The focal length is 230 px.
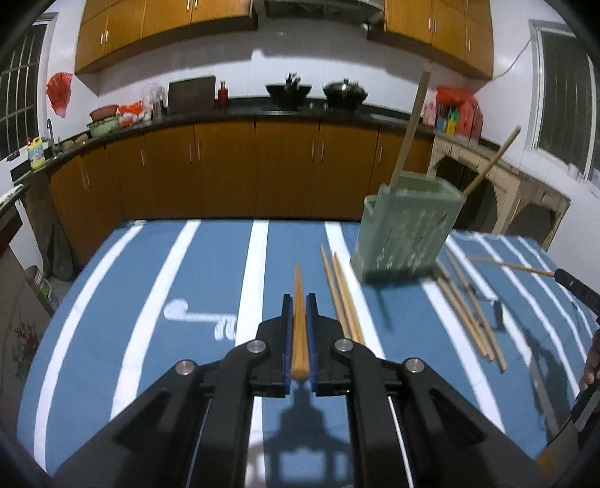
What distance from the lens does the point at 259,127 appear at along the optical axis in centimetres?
121.6

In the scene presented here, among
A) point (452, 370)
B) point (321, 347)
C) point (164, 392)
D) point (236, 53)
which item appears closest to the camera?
point (164, 392)

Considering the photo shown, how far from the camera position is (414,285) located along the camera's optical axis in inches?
12.44

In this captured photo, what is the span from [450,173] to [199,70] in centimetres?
214.9

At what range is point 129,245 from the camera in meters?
0.337

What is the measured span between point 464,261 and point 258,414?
0.435 metres

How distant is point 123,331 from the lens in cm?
20.7

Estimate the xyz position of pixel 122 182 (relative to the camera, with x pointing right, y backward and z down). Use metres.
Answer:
(-1.318, -1.289, -0.464)

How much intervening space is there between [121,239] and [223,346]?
317 mm

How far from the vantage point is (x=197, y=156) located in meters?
1.273

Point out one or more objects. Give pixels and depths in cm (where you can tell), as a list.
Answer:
- wooden chopstick (299, 319)
- pale green perforated holder (407, 229): 26.2 cm
- table (150, 281): 28.1 cm

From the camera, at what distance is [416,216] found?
0.251 meters

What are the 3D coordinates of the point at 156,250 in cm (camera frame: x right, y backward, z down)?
(-24.0, -33.5, 1.0)

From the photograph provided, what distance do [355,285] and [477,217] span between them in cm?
213.5

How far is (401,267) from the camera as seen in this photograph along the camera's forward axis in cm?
30.7

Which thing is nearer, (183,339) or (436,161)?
(183,339)

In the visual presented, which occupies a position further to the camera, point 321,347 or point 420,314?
point 420,314

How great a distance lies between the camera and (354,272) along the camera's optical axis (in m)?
0.332
